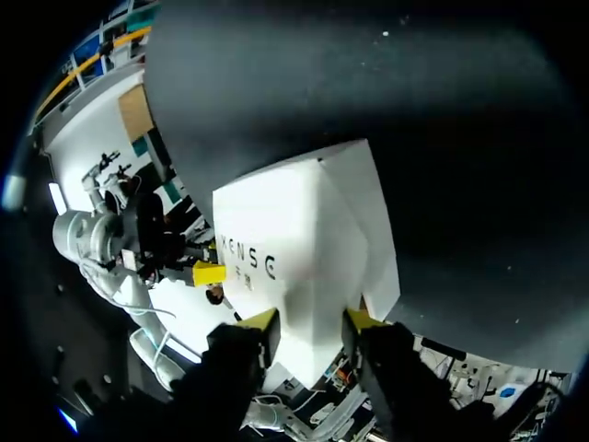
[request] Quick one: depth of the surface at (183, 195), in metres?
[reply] Somewhere near 2.343 metres.
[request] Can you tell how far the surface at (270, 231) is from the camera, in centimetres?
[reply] The depth is 11.6 centimetres.
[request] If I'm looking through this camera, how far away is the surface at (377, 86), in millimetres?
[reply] Close to 71 millimetres.
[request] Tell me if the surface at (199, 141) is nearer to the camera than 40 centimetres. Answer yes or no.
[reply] yes
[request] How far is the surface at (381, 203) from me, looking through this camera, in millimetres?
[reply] That's 116 millimetres.
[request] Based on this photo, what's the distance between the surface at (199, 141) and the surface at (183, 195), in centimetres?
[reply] I'd say 267.1 centimetres.
